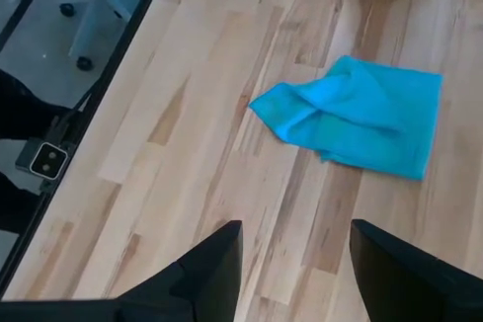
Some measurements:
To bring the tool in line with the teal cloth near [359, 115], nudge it right.
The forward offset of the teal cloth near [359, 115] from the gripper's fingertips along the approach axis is 31.5 centimetres.
